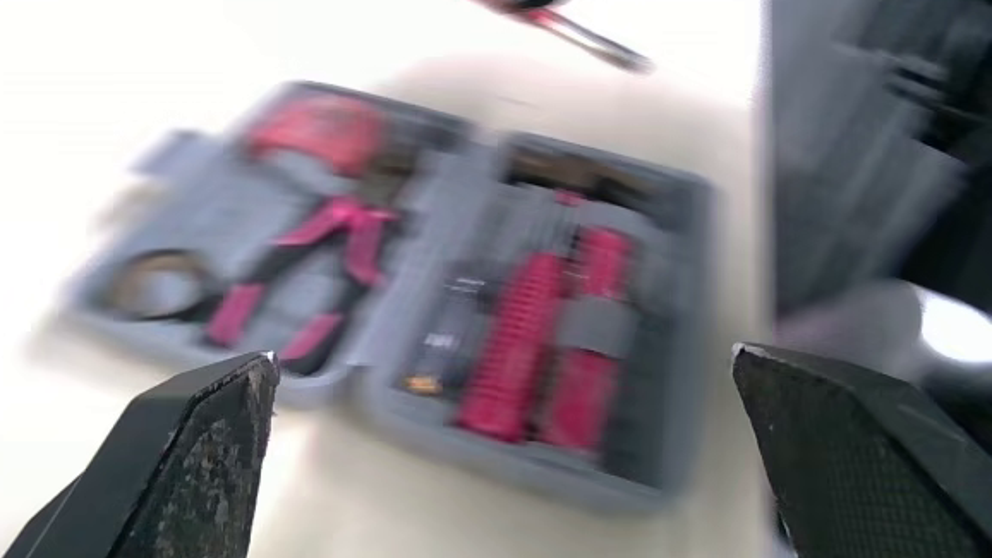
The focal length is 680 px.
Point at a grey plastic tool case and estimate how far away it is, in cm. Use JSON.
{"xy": [223, 205], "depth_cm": 31.1}
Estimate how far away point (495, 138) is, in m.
0.358
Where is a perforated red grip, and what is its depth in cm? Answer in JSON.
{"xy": [337, 131], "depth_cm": 34.8}
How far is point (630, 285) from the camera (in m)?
0.292
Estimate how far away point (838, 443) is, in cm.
7.7
